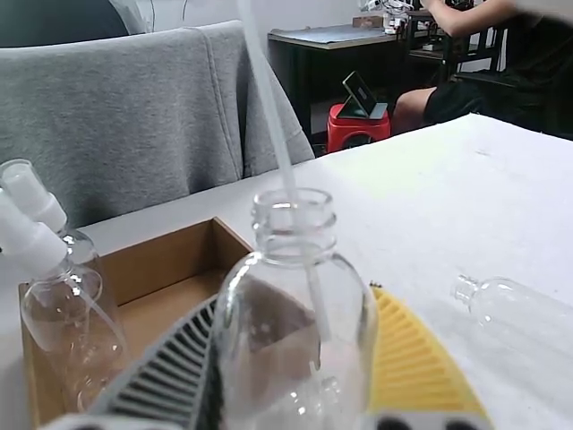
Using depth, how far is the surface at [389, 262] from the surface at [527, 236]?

6.3 in.

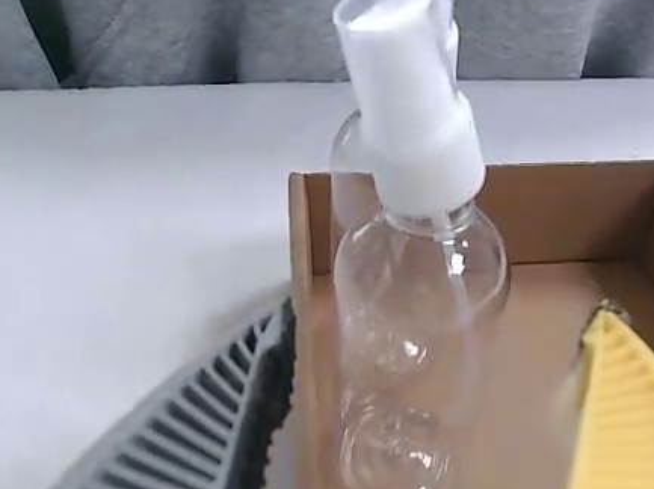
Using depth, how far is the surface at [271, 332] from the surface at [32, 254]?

9.7 in.

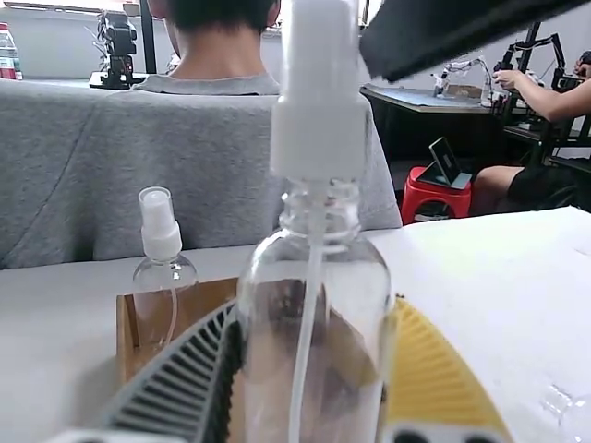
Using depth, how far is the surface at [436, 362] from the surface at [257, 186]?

17.6 in.

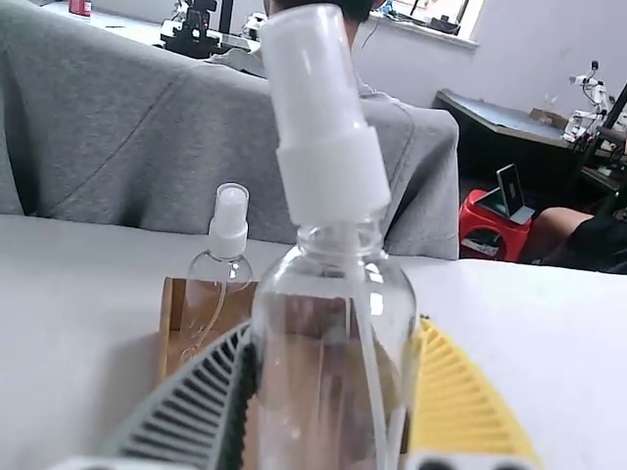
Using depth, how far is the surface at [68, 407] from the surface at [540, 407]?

16.9 in.

